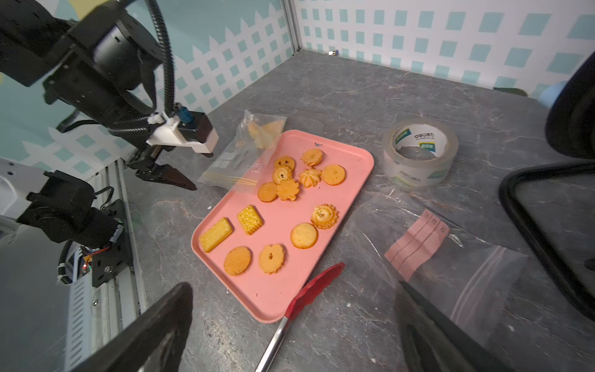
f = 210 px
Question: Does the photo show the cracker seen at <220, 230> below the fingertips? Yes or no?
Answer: no

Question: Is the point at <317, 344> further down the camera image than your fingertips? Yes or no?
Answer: yes

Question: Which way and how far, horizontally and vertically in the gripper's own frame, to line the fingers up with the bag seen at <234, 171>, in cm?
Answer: left 13.2 centimetres / down 10.0 centimetres

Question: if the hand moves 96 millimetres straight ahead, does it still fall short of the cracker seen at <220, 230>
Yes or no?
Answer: yes

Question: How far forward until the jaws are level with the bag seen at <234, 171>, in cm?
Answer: 35.6 centimetres

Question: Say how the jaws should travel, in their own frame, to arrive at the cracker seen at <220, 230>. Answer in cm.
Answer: left 13.0 centimetres / down 15.0 centimetres / forward 22.8 centimetres

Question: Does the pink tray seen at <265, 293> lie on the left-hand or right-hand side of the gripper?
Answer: left

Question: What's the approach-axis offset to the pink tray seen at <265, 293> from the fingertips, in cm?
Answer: 13.1 centimetres

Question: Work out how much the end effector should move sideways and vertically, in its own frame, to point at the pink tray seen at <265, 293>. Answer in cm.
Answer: left 4.0 centimetres / down 17.4 centimetres

